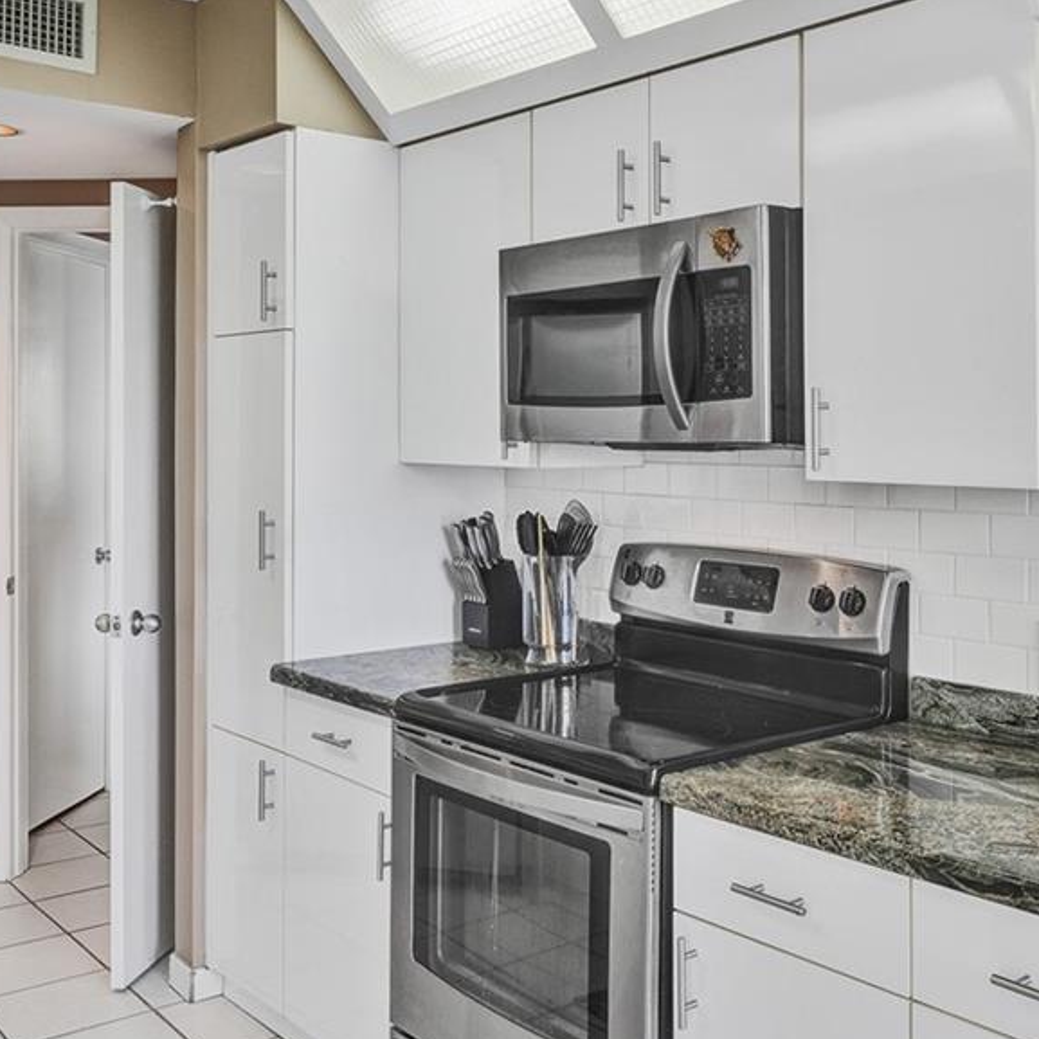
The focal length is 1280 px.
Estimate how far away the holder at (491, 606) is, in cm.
315.2
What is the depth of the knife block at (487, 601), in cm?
315.2
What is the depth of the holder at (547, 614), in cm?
300.7
